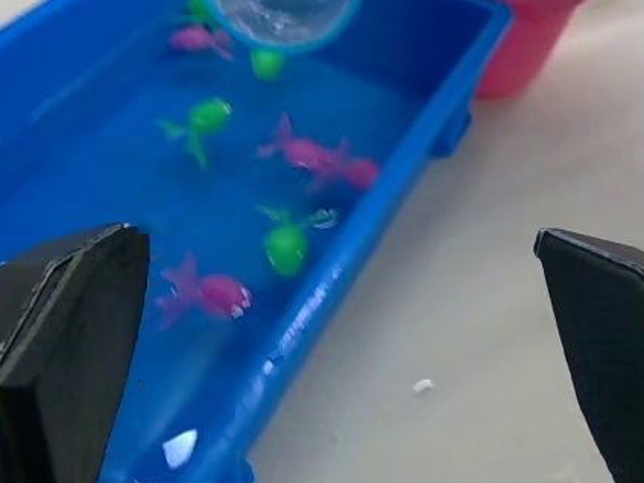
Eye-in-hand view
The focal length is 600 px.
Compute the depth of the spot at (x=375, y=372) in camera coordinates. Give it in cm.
Approx. 23.1 centimeters.
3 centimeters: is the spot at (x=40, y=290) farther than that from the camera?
Yes.
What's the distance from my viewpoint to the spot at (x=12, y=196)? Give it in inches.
Approx. 10.4 inches.
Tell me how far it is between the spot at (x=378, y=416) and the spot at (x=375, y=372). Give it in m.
Approx. 0.017 meters.
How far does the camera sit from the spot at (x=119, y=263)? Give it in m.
Approx. 0.084 meters.
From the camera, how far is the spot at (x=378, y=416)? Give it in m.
Approx. 0.222 meters.
